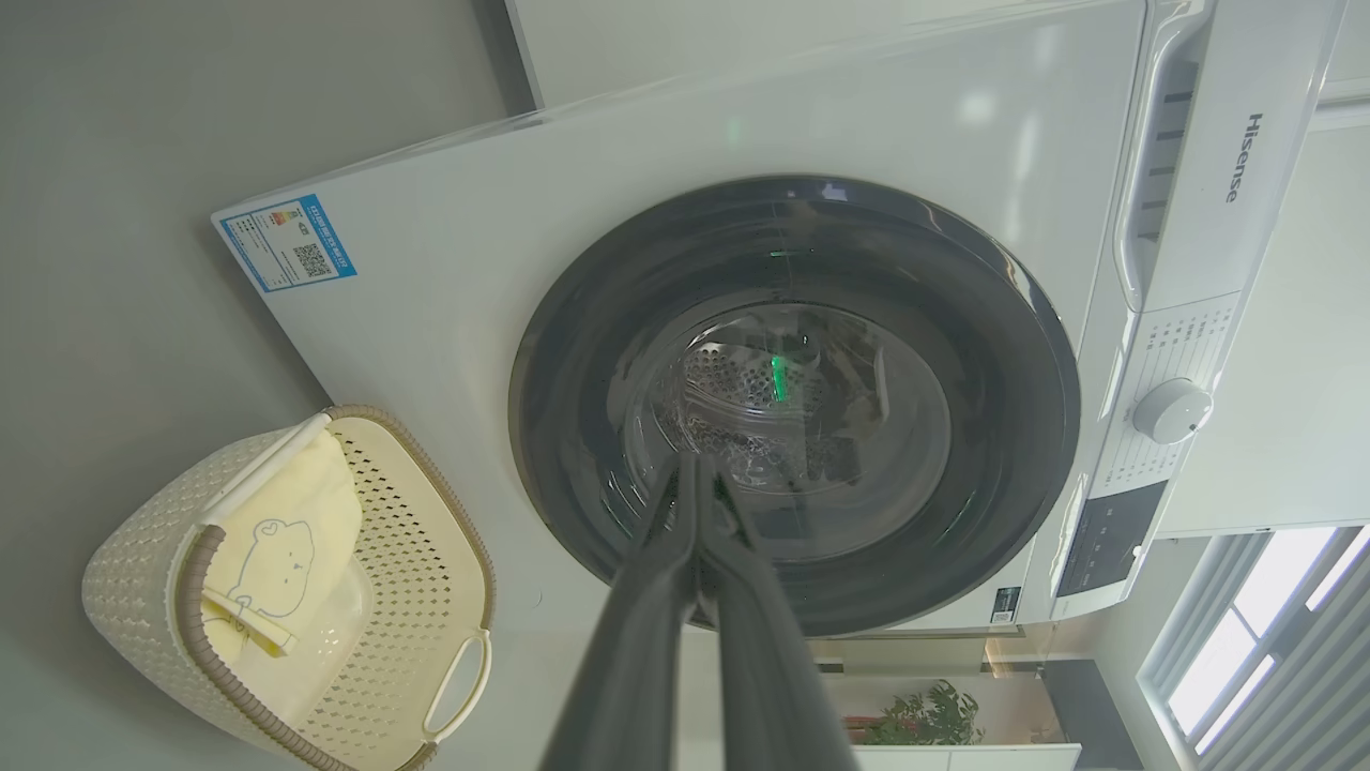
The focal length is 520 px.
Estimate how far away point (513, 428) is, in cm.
43.4
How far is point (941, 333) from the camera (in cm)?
38.2
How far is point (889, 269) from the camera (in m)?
0.355
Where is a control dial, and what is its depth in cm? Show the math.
Pixel: (1172, 410)
Edge pixels: (1149, 438), (1192, 382)
Span in pixels = √((1192 - 1149)² + (438 - 382)²) = 71 px
Actual span ≈ 5.4 cm
Depth = focal length · actual span / span in pixels = 520 · 5.4 / 71 = 39.5 cm
